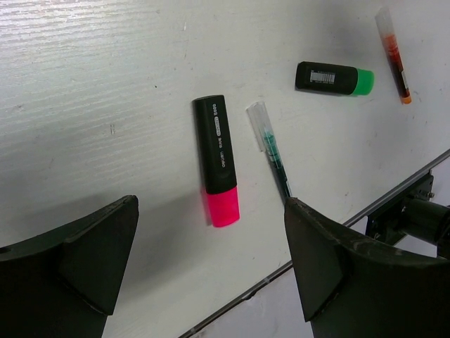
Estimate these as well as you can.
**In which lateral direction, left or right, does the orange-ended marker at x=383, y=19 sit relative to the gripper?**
right

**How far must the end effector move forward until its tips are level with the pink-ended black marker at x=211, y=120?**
2.9 inches

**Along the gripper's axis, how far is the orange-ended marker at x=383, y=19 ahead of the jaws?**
9.4 inches

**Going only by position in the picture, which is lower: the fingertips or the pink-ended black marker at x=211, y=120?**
the fingertips

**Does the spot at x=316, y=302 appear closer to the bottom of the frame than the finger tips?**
yes

